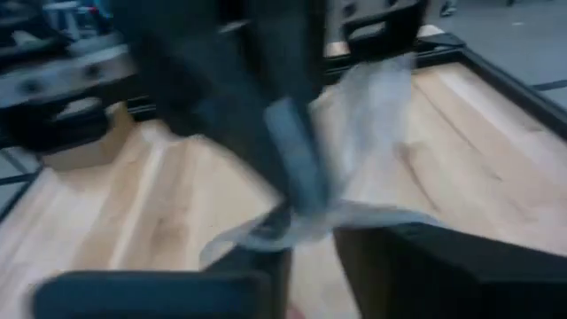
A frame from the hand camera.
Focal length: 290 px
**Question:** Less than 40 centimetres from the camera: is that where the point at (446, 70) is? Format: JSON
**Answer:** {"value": false}

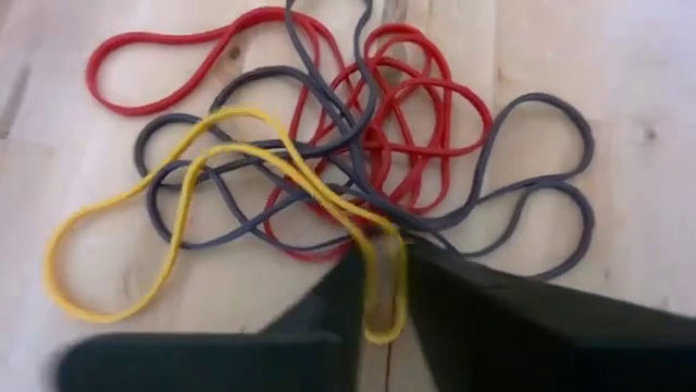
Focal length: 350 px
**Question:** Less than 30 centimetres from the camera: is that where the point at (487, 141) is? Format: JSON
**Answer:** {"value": true}

